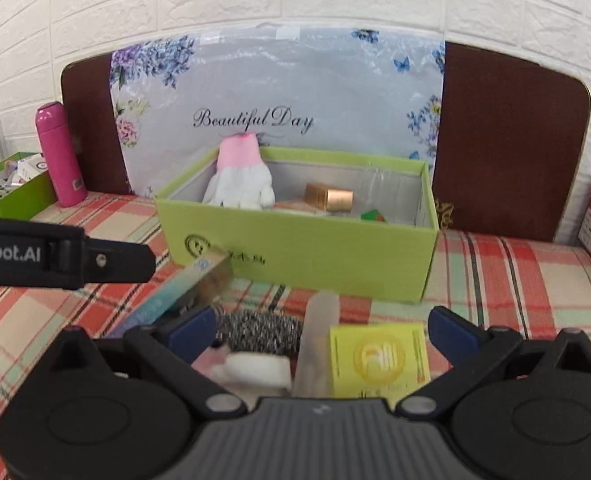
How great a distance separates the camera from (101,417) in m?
0.048

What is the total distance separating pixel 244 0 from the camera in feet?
1.150

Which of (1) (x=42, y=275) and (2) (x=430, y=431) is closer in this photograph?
(2) (x=430, y=431)

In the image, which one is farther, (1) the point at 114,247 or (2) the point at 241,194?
(2) the point at 241,194

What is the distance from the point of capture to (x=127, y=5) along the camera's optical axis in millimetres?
380

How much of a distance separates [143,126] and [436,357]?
0.499m

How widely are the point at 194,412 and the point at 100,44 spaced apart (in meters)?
0.609

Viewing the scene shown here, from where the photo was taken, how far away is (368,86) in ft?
1.166

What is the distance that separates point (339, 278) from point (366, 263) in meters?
0.034

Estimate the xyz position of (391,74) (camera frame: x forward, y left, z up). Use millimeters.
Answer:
(340, -109, 193)

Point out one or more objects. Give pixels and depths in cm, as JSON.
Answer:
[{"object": "yellow packet", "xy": [380, 358], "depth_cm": 20.3}]

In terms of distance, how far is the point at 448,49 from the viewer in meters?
0.306

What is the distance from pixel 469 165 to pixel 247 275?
0.986ft

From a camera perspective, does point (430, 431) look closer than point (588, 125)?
Yes

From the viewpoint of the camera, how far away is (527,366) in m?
0.070

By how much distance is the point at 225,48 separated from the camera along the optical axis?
14.59 inches

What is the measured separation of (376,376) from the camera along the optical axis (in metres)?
0.197

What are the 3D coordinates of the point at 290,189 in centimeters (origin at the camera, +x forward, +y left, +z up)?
(45.1, 0.7, 7.0)
